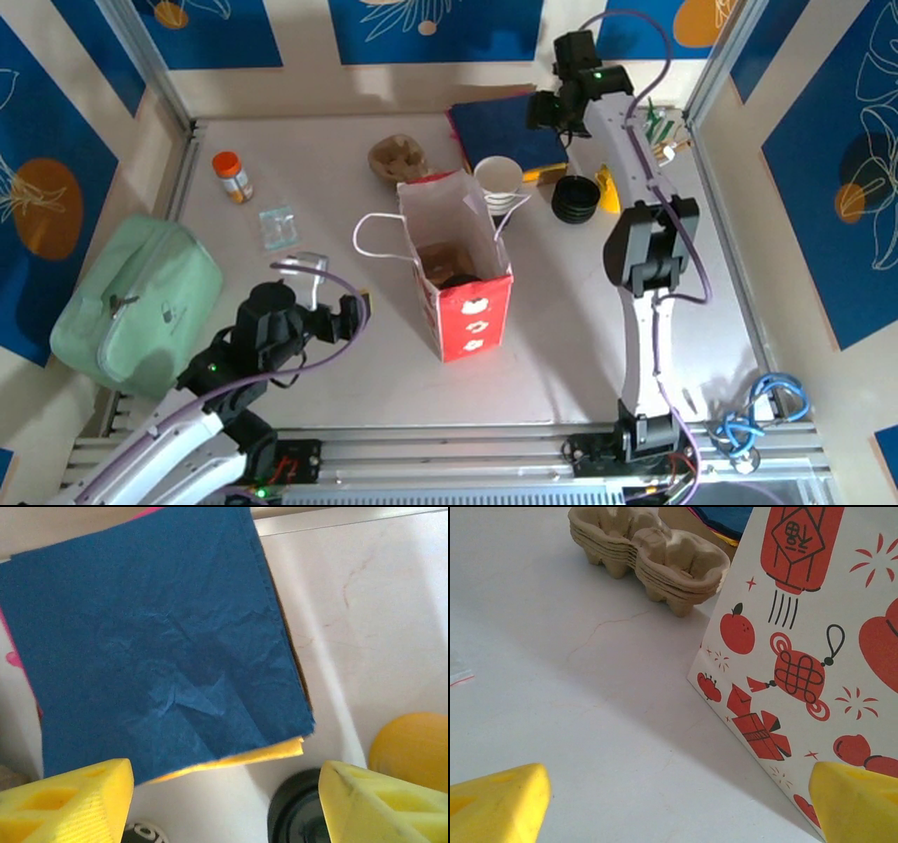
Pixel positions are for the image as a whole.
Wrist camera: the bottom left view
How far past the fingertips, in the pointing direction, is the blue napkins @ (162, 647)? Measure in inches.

about 4.9 in

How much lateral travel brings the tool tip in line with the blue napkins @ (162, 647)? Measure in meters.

left 0.048 m

